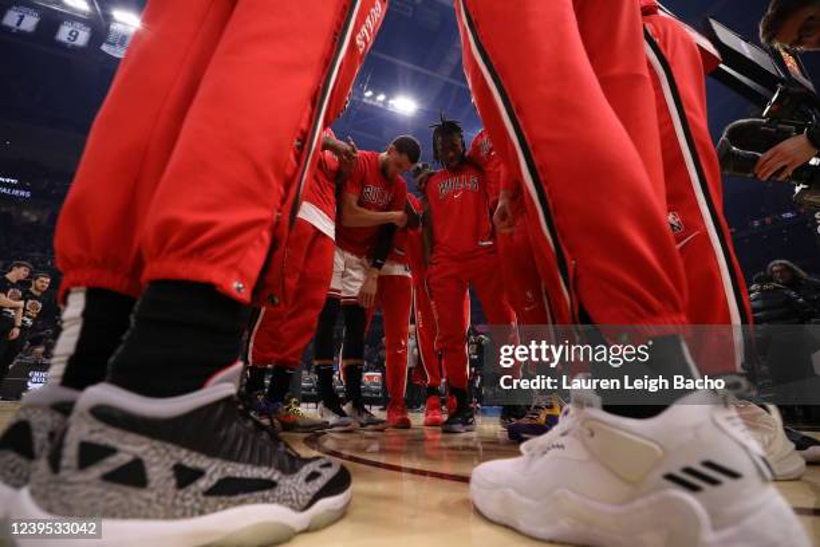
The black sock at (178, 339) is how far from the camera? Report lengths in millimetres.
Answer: 597mm.
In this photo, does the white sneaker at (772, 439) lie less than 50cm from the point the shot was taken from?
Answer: Nope.
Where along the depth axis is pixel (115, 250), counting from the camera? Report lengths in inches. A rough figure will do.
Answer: 26in.
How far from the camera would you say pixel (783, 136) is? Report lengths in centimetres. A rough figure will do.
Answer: 130cm.
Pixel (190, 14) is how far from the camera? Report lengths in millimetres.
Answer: 717mm.
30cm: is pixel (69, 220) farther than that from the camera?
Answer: Yep.
